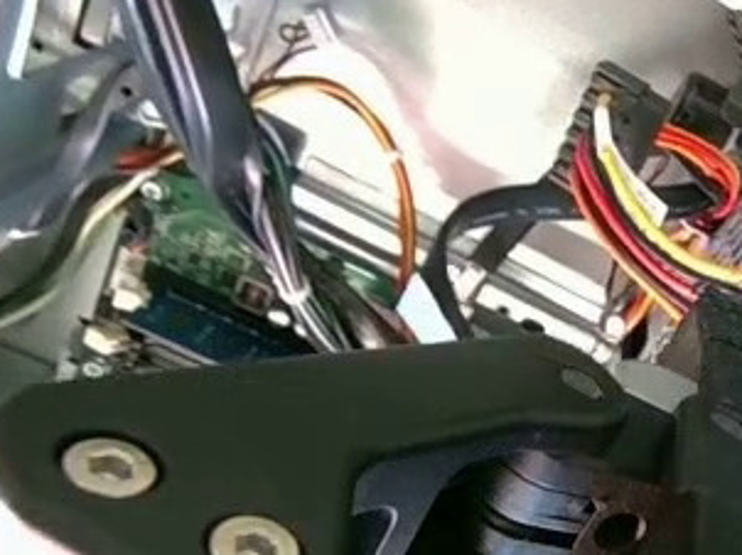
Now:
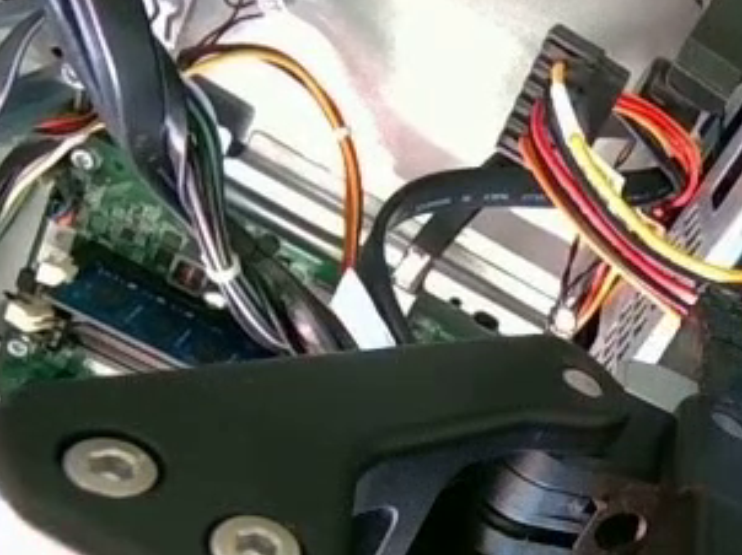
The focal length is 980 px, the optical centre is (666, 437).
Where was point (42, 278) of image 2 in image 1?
[119, 304]
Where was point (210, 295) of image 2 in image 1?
[273, 314]
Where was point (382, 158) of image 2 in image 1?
[430, 178]
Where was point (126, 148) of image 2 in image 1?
[208, 182]
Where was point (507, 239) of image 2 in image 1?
[557, 252]
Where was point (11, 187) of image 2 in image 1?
[85, 220]
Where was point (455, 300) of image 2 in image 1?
[503, 310]
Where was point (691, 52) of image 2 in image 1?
out of view
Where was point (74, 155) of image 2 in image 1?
[145, 188]
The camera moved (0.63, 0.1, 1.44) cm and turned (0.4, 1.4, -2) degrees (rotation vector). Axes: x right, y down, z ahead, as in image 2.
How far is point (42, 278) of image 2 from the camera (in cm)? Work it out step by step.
Match in image 1: (119, 304)
Lens distortion: too large to triangulate
Depth ≈ 28.0 cm
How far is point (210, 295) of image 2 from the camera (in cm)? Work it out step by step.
Match in image 1: (273, 314)
Lens distortion: small
Without the rotation = (273, 314) rotated by (-0.4, -1.4, 2) degrees = (250, 306)
Shift in x = 250 − 210 = 40 px
Pixels from centre = 250 − 666 = -416 px
Depth = (focal length × move right − pixels from centre × move ahead) / shift = (980 × 0.63 − (-416) × 1.44) / 40 = (617.4 − (-599.04)) / 40 = 1216.44 / 40 = 30.4 cm
